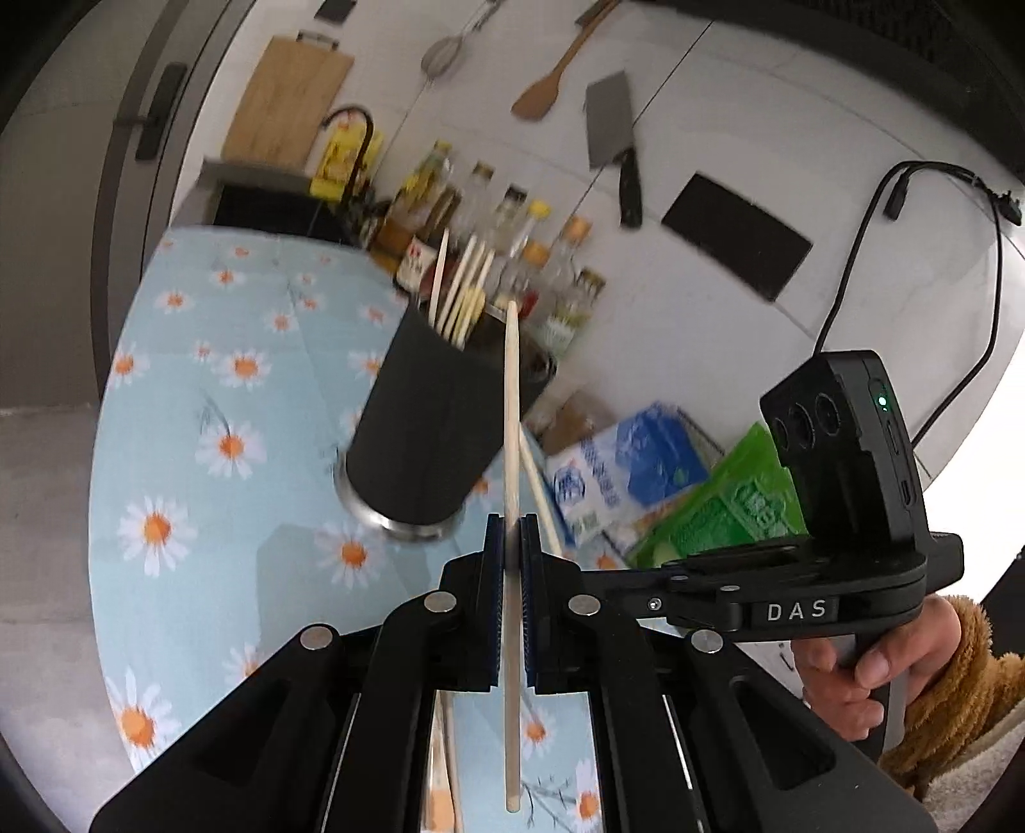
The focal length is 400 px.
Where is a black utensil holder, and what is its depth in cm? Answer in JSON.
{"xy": [428, 435], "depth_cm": 24.1}
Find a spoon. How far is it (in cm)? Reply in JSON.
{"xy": [539, 97], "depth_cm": 52.3}
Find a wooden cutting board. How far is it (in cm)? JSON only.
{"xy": [272, 131], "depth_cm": 66.8}
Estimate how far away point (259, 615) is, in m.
0.185
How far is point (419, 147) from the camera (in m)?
0.796
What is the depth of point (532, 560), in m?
0.094
